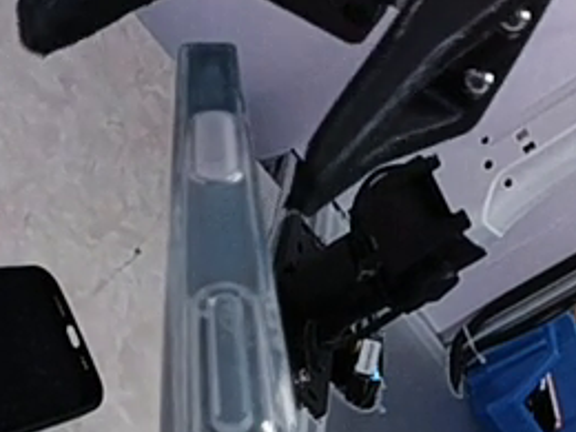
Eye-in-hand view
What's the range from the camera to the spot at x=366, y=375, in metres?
0.633 metres

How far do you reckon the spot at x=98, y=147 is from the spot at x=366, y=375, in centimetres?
29.3 centimetres

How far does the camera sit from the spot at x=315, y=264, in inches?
22.4 inches

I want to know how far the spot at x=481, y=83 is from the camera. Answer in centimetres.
17.4 centimetres

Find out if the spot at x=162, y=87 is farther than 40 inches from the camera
no

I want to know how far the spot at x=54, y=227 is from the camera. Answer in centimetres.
40.7 centimetres

